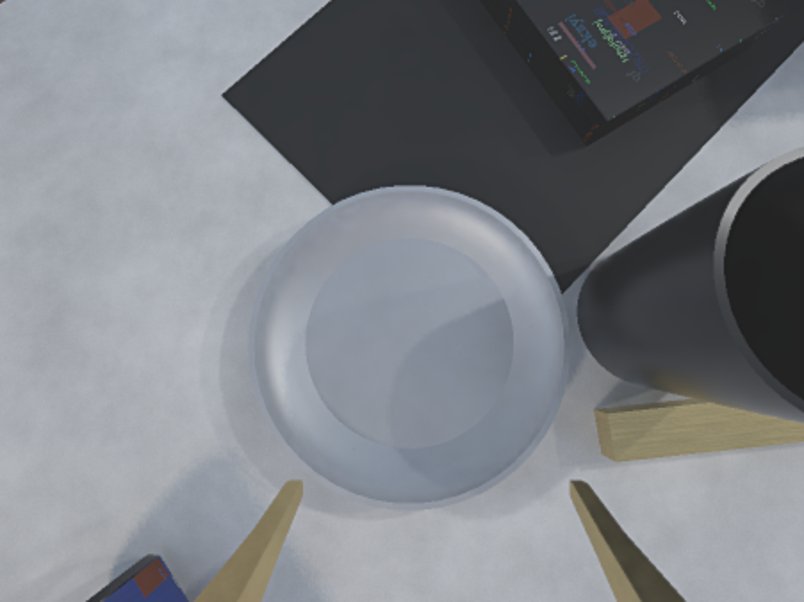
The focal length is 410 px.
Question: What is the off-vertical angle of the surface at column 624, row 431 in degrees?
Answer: 90 degrees

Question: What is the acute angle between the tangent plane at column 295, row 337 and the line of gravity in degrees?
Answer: 64 degrees

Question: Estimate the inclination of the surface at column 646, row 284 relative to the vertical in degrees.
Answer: 2 degrees

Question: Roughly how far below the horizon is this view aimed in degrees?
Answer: 83 degrees

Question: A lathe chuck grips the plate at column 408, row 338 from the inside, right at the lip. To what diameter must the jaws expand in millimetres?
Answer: 175 millimetres

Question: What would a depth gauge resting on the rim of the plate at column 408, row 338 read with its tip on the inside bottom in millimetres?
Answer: 21 millimetres

